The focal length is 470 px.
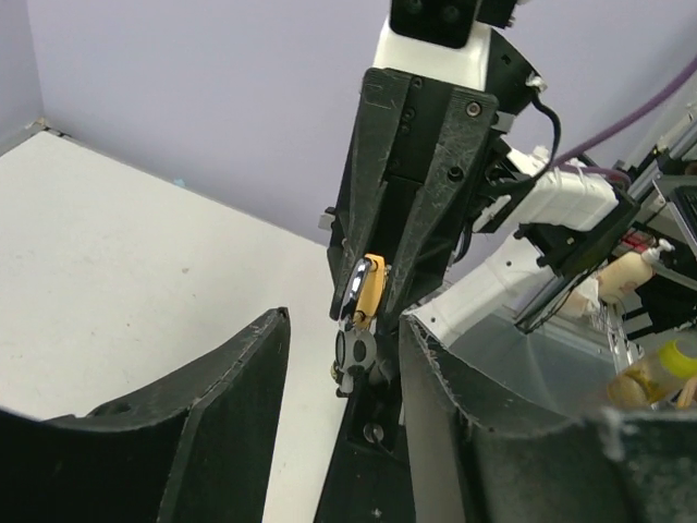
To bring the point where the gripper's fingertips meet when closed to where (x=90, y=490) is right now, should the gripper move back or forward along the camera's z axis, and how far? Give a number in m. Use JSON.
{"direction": "back", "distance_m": 0.100}

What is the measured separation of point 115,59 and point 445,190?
819mm

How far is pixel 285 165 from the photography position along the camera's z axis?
0.884 metres

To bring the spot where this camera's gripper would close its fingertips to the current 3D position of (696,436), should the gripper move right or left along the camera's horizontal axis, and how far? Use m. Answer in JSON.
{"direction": "right", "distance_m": 0.026}

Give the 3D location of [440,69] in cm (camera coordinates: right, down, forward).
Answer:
(4.7, -9.8, 24.0)

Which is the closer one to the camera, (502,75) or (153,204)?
(502,75)

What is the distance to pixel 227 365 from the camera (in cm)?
9.8

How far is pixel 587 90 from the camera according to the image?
2.355 ft

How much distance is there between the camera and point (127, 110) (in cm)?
88.6

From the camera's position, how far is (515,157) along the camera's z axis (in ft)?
1.357

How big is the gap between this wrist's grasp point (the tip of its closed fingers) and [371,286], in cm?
4.5

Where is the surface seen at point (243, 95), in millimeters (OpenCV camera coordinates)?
(-180, -285, 814)

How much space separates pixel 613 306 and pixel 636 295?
75.4 centimetres

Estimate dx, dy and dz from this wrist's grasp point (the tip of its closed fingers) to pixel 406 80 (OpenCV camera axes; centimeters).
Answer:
(3.0, -10.5, 7.5)

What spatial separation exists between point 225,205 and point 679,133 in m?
0.756

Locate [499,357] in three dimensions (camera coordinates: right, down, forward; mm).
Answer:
(280, 179, 865)

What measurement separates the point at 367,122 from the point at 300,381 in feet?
1.781

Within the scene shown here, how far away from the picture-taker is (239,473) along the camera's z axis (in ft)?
0.306

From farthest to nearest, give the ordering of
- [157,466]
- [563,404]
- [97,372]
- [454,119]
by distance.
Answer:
[563,404]
[97,372]
[454,119]
[157,466]

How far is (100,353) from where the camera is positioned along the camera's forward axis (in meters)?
0.643

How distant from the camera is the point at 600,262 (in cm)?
57.0

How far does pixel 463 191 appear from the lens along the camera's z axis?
23.0cm

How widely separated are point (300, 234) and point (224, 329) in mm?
312

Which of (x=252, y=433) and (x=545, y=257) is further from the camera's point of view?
(x=545, y=257)

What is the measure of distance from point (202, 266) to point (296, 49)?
1.254ft

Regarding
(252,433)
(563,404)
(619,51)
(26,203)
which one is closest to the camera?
(252,433)

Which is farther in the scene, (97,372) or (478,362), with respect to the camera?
(478,362)
